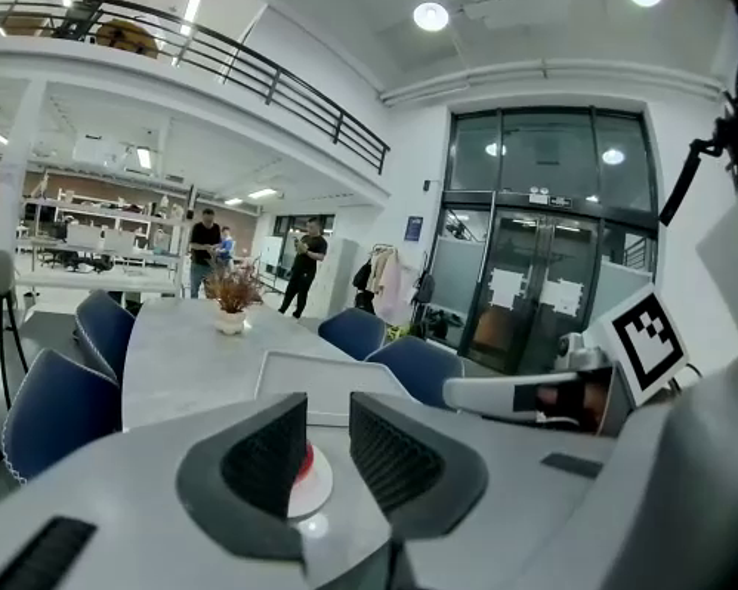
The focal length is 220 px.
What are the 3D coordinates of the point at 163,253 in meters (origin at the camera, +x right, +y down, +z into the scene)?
(-2.311, -0.465, 1.865)

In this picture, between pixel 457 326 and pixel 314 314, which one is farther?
pixel 314 314

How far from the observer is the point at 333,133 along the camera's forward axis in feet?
10.326

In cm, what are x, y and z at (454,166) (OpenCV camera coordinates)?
(165.9, -234.0, 377.2)

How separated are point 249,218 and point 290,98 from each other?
14.042 ft

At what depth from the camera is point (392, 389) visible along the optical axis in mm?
614

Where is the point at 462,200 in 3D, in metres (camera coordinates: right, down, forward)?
(1.633, -1.589, 3.621)

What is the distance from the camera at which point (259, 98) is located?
207.2 centimetres

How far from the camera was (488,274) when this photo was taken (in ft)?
11.220

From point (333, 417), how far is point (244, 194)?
5680mm

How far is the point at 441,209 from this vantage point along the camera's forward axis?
3.850 meters

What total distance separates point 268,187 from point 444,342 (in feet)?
15.766

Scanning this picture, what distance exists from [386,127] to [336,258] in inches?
118.63

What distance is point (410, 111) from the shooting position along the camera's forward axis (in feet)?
12.748

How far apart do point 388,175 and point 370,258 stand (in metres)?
1.844

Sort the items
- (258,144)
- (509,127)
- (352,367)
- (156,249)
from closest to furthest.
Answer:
(352,367) → (156,249) → (258,144) → (509,127)

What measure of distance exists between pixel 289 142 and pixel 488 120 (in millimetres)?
3617

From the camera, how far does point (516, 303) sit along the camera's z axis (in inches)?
124.36

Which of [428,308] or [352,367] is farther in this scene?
[428,308]

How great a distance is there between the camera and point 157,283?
202.3 centimetres

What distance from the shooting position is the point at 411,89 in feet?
11.123

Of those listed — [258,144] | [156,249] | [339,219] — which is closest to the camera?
[156,249]

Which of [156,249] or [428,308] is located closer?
[156,249]
